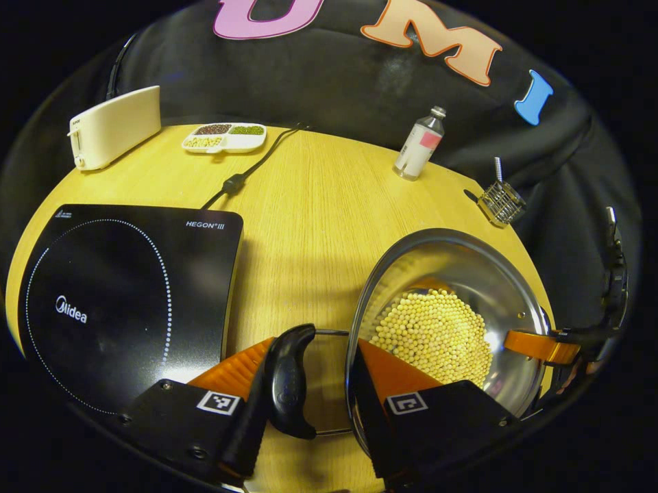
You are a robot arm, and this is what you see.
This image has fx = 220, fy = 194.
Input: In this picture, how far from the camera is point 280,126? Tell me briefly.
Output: About 0.478m.
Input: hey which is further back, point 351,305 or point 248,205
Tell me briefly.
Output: Point 248,205 is further away.
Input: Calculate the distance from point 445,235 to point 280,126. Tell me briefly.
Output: Roughly 0.503m in a straight line.
